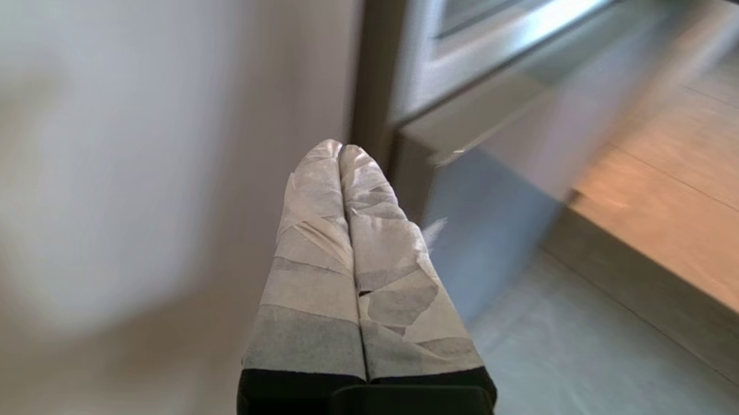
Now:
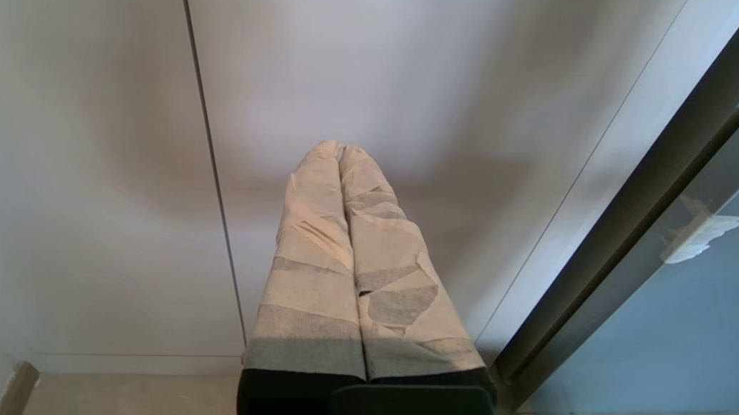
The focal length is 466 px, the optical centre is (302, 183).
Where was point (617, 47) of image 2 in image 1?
[407, 71]
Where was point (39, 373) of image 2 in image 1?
out of view
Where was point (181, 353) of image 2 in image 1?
out of view
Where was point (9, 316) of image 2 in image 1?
out of view
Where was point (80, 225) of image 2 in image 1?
out of view
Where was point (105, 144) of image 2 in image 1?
out of view
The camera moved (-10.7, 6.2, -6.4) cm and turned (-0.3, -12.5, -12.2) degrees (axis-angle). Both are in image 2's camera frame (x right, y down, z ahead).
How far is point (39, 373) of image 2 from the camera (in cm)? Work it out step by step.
Same point in image 1: out of view, so can't triangulate
Depth: about 105.5 cm
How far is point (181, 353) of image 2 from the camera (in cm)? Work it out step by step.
Same point in image 1: out of view, so can't triangulate
Depth: about 98.0 cm
